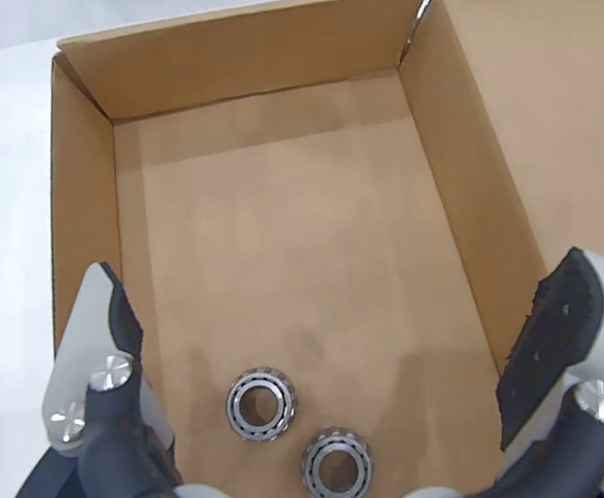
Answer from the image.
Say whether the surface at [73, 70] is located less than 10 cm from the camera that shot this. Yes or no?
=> No.
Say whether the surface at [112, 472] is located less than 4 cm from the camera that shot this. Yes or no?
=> No.
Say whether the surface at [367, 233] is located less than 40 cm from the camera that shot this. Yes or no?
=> Yes.
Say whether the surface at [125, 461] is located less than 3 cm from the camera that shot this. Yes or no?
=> No.
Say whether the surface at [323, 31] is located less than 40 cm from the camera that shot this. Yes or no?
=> Yes.
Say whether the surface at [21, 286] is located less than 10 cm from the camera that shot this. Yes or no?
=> No.
